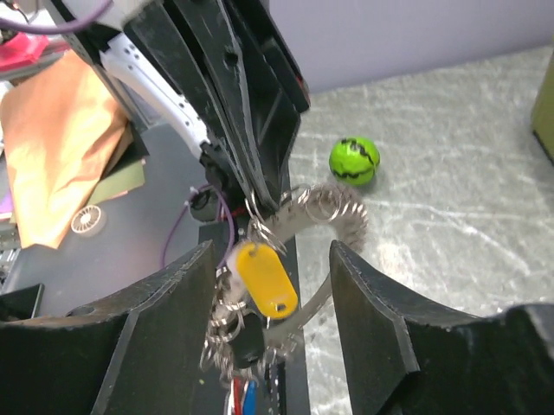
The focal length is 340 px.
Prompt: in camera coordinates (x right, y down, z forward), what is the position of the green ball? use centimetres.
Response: (11.2, -7.2, 53.1)

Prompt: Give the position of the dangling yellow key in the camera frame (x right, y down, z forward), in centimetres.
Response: (-1.6, 2.9, 18.0)

